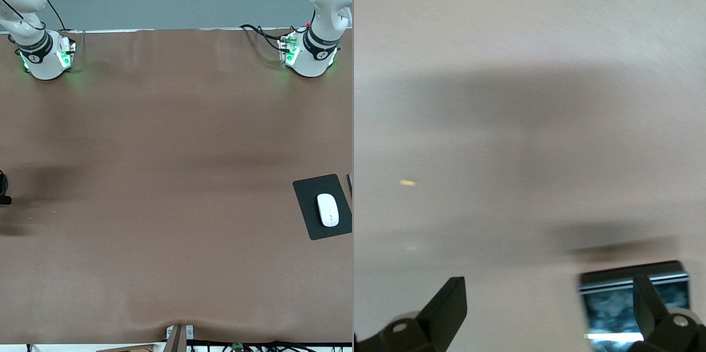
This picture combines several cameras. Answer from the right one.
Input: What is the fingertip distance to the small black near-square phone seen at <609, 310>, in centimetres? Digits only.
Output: 5.7
